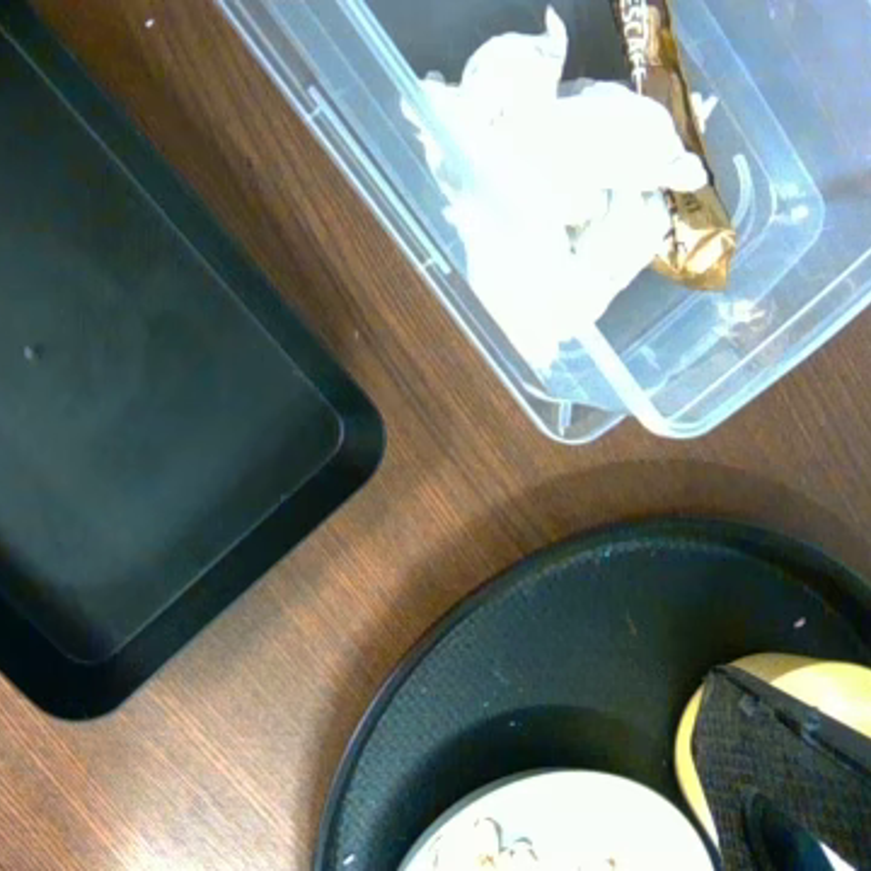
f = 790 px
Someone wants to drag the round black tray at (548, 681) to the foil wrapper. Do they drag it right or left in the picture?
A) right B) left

A

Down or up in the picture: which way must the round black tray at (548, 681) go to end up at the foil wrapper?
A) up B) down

A

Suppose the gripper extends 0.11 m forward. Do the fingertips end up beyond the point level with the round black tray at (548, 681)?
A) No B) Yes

A

